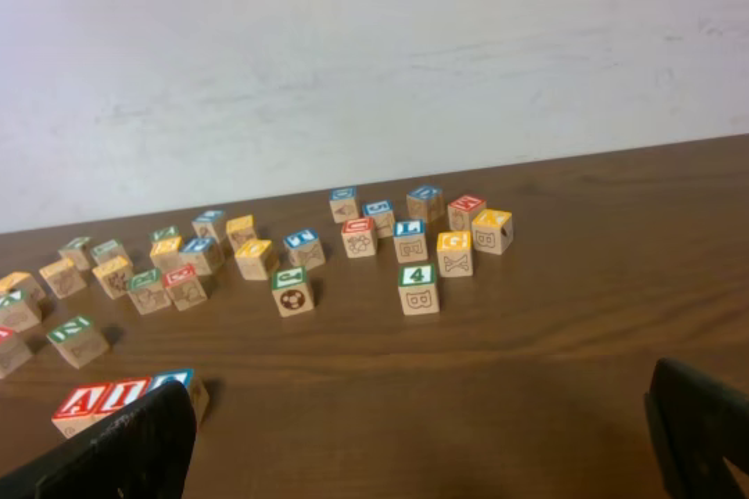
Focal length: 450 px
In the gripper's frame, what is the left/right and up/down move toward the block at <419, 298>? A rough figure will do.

Shift 0.01 m to the right and 0.12 m down.

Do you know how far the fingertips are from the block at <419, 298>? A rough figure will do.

Something like 0.27 m.

